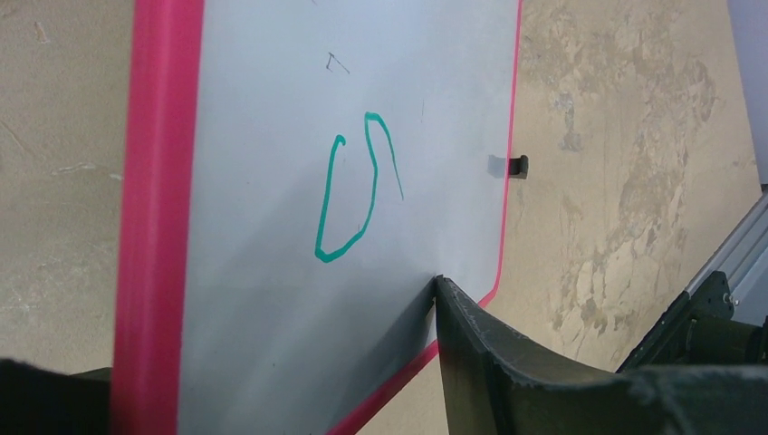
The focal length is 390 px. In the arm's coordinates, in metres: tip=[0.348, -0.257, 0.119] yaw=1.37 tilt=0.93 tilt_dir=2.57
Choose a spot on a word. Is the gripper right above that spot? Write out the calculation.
Word: pixel (326, 257)
Going straight down, the gripper lands at: (369, 284)
Error right in the picture ≈ -0.028 m
Error up in the picture ≈ 0.015 m
Picture right, in the arm's axes = (cos(yaw), sin(yaw)) = (cos(1.37), sin(1.37)) = (0.199, 0.980)
Picture up, in the arm's axes = (-sin(yaw), cos(yaw)) = (-0.980, 0.199)
Move = error right · picture right + error up · picture up = -0.028 · (0.199, 0.980) + 0.015 · (-0.980, 0.199) = (-0.020, -0.024) m
Goal = tip + move = (0.348, -0.257) + (-0.020, -0.024) = (0.328, -0.281) m
Length of the move = √((-0.020)² + (-0.024)²) = 0.031 m
Lined up (within 0.02 m)? 0.031 ≥ 0.02, so no
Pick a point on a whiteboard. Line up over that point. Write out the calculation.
Whiteboard: pixel (356, 90)
Going straight down, the gripper lands at: (369, 284)
Error right in the picture ≈ -0.020 m
Error up in the picture ≈ 0.060 m
Picture right, in the arm's axes = (cos(yaw), sin(yaw)) = (cos(1.37), sin(1.37)) = (0.199, 0.980)
Picture up, in the arm's axes = (-sin(yaw), cos(yaw)) = (-0.980, 0.199)
Move = error right · picture right + error up · picture up = -0.020 · (0.199, 0.980) + 0.060 · (-0.980, 0.199) = (-0.063, -0.008) m
Goal = tip + move = (0.348, -0.257) + (-0.063, -0.008) = (0.285, -0.265) m
Length of the move = √((-0.063)² + (-0.008)²) = 0.064 m
Lined up before the move (within 0.02 m)? 0.064 ≥ 0.02, so no
